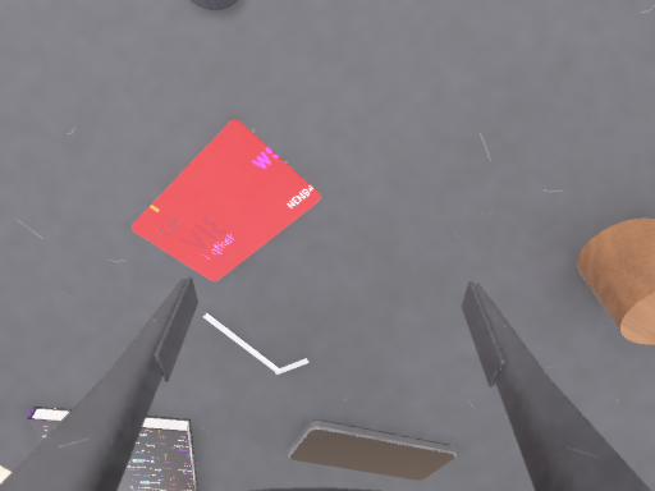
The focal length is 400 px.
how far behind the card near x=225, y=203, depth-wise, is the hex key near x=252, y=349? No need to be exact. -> 0.07 m
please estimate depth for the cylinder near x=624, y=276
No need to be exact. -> 0.18 m
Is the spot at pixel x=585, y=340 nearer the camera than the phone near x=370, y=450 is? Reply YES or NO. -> YES
